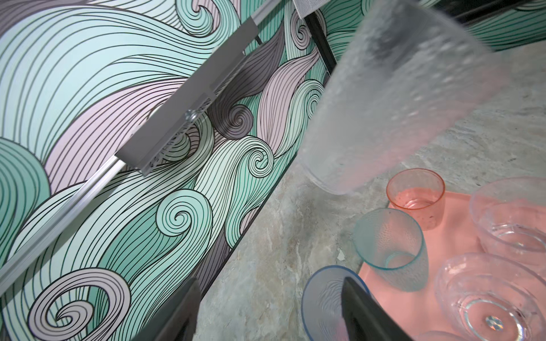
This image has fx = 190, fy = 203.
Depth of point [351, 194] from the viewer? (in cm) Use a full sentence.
Relative to the camera, point [351, 194] sits at a depth of 46.0 centimetres.

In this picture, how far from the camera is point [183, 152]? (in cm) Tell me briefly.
In camera coordinates, point [183, 152] has a depth of 53.9 centimetres.

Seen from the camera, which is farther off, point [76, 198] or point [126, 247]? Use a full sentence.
Out of point [76, 198] and point [126, 247], the one further from the camera is point [126, 247].

